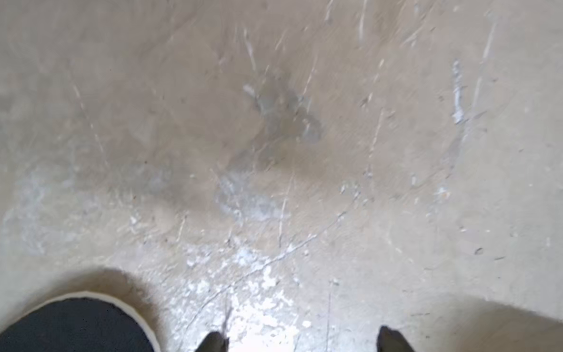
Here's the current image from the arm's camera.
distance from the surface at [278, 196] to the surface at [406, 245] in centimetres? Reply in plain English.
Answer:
Straight line: 6.6 centimeters.
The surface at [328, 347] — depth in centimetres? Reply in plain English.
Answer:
15.2 centimeters from the camera.
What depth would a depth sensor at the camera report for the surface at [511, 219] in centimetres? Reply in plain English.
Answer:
Depth: 15.4 centimeters.
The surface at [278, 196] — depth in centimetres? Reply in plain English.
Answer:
14.0 centimeters from the camera.
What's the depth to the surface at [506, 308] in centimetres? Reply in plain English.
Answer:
It's 16.0 centimeters away.
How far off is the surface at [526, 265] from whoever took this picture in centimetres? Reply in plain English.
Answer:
I'd say 15.9 centimeters.
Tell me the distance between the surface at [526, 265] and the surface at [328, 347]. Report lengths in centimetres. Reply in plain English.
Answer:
roughly 11.1 centimeters
